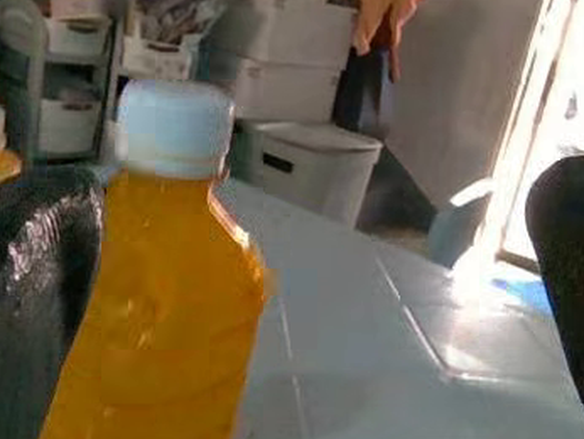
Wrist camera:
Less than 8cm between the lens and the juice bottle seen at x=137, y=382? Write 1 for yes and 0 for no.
0

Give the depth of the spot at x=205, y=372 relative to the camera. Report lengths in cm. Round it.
17cm

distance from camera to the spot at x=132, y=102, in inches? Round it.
6in

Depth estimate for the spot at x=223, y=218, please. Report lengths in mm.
178mm

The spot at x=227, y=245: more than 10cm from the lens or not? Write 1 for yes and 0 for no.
1

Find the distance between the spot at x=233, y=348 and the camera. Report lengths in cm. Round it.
17cm

